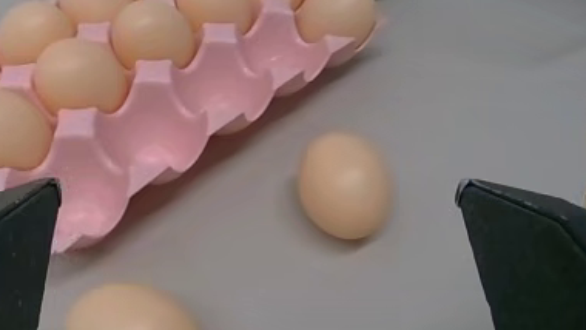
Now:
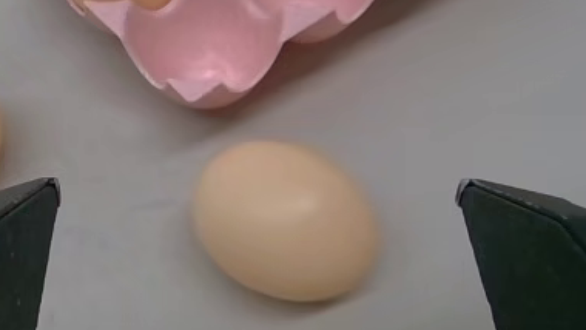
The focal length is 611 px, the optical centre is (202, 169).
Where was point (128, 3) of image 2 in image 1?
[7, 170]
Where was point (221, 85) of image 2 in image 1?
[84, 236]
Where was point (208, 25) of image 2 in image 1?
[75, 179]
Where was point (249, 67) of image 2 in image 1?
[108, 211]
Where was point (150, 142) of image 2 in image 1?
hidden
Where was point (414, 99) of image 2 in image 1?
[241, 224]
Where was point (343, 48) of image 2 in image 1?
[187, 184]
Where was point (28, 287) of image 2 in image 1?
on the gripper
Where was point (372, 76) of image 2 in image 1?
[210, 206]
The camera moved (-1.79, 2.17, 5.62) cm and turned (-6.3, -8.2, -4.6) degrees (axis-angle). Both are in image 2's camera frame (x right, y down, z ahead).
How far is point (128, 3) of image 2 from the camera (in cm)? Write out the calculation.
Same point in image 1: (7, 170)
Lens distortion: small
Corrected for the turn = (7, 170) rotated by (6.3, 8.2, 4.6) degrees = (102, 92)
Disparity in y = 92 - 3 = 89 px
Pixels from centre = 92 - 169 = -77 px
Depth = (focal length * move down - pixels from centre * move ahead) / disparity = (611 * 2.17 - (-77) * 5.62) / 89 = (1325.87 - (-432.74)) / 89 = 1758.61 / 89 = 19.8 cm
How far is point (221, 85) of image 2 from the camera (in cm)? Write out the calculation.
Same point in image 1: (84, 236)
Lens distortion: small
Corrected for the turn = (84, 236) rotated by (6.3, 8.2, 4.6) degrees = (171, 162)
Disparity in y = 162 - 85 = 77 px
Pixels from centre = 162 - 169 = -7 px
Depth = (focal length * move down - pixels from centre * move ahead) / disparity = (611 * 2.17 - (-7) * 5.62) / 77 = (1325.87 - (-39.34)) / 77 = 1365.21 / 77 = 17.7 cm
